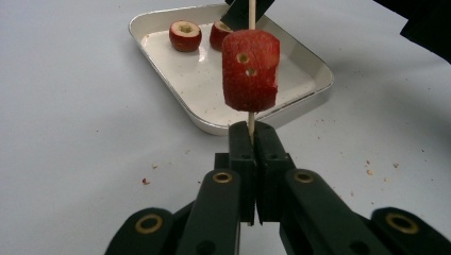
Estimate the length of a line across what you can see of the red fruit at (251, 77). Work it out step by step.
Actual size ~ 2.7 cm
Edges: (251, 30), (251, 112)
Size in the image = 112 - 30 = 82 px
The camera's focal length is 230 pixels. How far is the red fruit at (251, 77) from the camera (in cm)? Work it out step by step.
Depth = focal length * actual size / size in the image = 230 * 2.7 / 82 = 7.6 cm
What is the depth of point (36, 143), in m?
0.136
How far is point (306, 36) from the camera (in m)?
0.292
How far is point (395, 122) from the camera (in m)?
0.219
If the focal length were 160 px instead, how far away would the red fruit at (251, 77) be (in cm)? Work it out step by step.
Depth = focal length * actual size / size in the image = 160 * 2.7 / 82 = 5.3 cm
